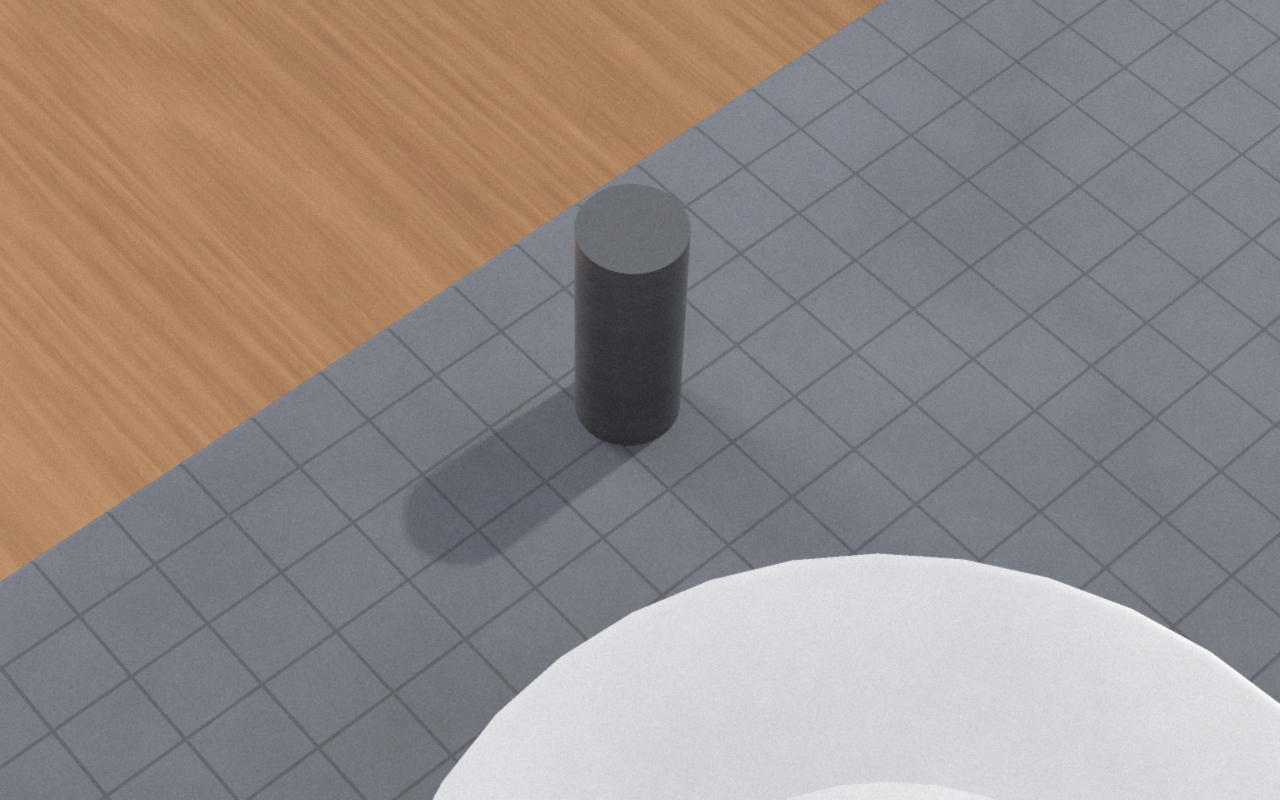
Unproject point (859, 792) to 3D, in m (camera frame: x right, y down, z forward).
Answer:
(0.045, 0.080, 0.476)

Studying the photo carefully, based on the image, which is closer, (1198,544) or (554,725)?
(554,725)

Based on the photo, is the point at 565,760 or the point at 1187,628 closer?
the point at 565,760

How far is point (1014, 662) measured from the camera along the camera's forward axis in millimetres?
482

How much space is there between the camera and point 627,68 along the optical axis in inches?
56.69

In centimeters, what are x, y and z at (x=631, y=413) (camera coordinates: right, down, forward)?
(-0.2, 0.3, 51.9)

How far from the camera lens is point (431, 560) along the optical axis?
1.674 feet

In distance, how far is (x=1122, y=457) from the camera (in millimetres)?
530

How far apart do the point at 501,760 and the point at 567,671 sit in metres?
0.023

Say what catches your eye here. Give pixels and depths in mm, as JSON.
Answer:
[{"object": "cylinder", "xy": [630, 312], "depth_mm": 489}]

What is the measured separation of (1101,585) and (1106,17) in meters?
0.176

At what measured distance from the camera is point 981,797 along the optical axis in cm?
47.5

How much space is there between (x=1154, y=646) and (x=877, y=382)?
3.83 inches

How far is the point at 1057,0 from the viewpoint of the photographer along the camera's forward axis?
61.5cm

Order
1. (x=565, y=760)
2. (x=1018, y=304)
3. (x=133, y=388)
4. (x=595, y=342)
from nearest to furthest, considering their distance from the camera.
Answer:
(x=565, y=760)
(x=595, y=342)
(x=1018, y=304)
(x=133, y=388)

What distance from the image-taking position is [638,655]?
0.476 meters

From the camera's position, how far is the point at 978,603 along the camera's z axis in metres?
0.485
